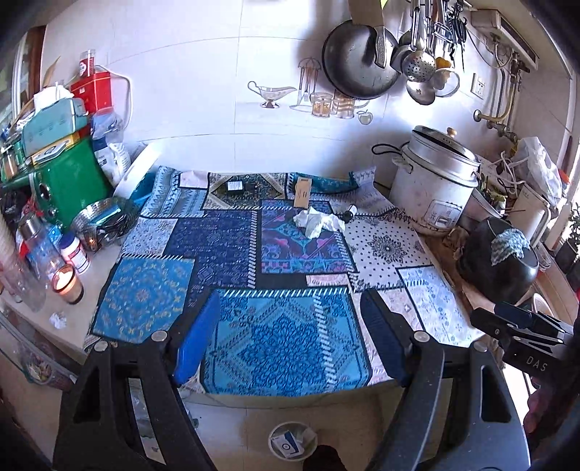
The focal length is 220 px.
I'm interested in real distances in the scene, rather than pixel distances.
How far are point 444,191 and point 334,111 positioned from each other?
1.196 ft

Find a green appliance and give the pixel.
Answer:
[62,181]

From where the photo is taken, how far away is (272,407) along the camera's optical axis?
72.0 centimetres

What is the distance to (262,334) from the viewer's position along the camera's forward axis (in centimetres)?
31.9

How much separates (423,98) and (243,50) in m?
0.50

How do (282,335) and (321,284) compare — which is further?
(321,284)

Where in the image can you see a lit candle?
(67, 284)

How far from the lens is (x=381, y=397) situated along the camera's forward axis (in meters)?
0.73

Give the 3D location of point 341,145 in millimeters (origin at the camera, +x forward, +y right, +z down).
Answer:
(614, 151, -263)

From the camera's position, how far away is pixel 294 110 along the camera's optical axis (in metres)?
0.54

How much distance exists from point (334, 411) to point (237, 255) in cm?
84.9

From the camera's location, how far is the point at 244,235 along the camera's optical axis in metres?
0.49

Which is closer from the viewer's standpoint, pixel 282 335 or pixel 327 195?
pixel 282 335

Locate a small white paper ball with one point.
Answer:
[57, 320]

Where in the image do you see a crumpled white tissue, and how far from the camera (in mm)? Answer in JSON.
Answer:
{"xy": [318, 222], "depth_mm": 503}

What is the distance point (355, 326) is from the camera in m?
0.34

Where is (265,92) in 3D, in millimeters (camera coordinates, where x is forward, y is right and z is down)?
(503, -66, -373)

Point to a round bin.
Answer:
(292, 441)

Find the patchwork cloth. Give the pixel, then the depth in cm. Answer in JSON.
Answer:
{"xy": [232, 261], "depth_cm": 43.1}

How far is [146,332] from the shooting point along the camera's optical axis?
0.935ft

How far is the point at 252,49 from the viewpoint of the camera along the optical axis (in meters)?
0.42

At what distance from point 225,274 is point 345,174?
1.580ft

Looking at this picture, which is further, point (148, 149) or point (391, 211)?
point (391, 211)
